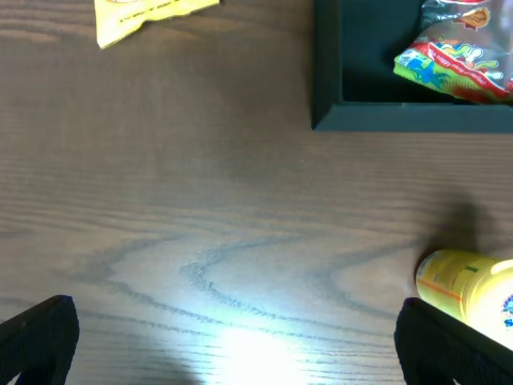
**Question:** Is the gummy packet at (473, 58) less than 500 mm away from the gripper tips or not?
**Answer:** yes

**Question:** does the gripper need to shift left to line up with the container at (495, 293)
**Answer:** no

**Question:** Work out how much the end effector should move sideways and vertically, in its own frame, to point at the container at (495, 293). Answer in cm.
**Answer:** 16.0 cm to the right; 7.5 cm down

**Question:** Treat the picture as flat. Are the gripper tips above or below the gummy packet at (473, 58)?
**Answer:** below

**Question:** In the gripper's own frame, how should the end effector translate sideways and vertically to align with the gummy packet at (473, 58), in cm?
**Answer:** 18.1 cm to the right; 5.0 cm up

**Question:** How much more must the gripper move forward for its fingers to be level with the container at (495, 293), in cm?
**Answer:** 9.1 cm

